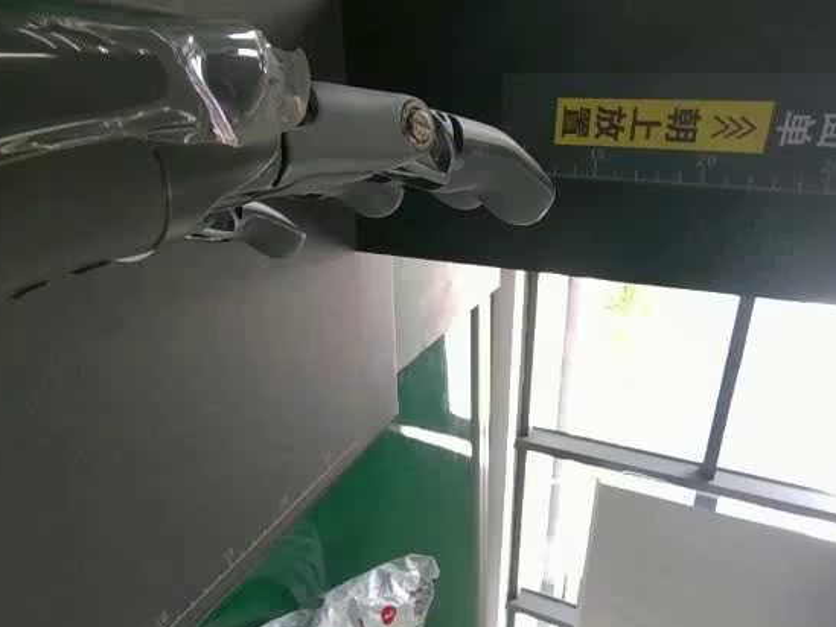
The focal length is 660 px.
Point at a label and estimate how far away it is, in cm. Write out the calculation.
Location: (686, 125)
Opposite edges: (554, 123), (769, 127)
Apparent size = √((769 - 554)² + (127 - 123)²) = 215 px
Actual size ≈ 9.9 cm
Depth = focal length · actual size / apparent size = 660 · 9.9 / 215 = 30.4 cm
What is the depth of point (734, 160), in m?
0.31
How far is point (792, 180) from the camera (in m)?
0.30
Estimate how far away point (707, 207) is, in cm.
32.0
